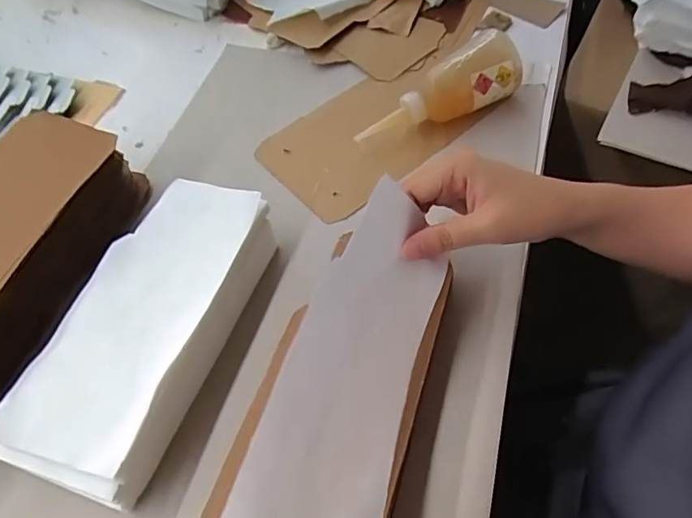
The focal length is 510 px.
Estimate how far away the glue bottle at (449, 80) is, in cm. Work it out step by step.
Endpoints: (363, 144), (507, 33)
Real span ~ 17.9 cm
Span in pixels = sqrt((507 - 363)**2 + (144 - 33)**2) = 182 px
Distance from the camera = focal length * real span / span in pixels = 510 * 17.9 / 182 = 50.2 cm
